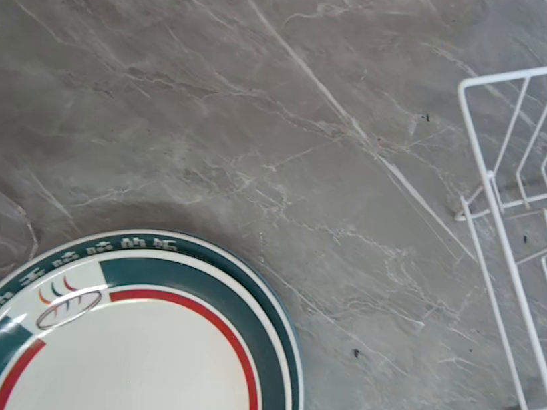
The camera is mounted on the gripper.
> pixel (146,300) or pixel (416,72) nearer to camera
Pixel (146,300)
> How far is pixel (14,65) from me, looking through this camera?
~39.1 cm
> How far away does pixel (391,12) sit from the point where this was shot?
~39.8 cm
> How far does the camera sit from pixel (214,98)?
~37.9 cm
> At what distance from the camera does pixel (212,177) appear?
~36.1 cm
